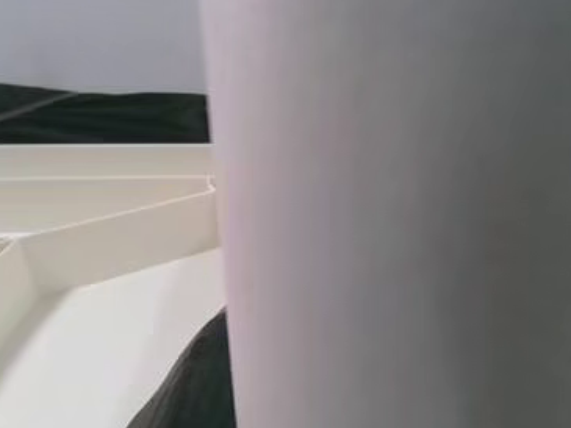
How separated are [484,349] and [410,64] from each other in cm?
2.3

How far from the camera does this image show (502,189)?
4.5cm

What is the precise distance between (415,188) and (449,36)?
1.1 cm

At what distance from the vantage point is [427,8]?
42 millimetres

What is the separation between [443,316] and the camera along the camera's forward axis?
4.9 centimetres

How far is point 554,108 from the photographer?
0.139 feet

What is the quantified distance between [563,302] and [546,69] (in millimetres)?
18

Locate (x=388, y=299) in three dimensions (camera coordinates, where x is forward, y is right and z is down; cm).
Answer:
(5.0, 0.8, 0.7)

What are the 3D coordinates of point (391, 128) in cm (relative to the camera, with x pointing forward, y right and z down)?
(4.6, 0.8, -0.6)

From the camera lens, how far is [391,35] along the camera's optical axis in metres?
0.044

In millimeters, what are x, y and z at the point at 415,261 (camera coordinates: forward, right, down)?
(48, 10, 4)

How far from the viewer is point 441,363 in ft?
0.164

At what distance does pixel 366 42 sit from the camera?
0.044m

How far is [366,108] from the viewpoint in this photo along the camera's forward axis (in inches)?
1.80

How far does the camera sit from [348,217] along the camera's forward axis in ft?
0.161
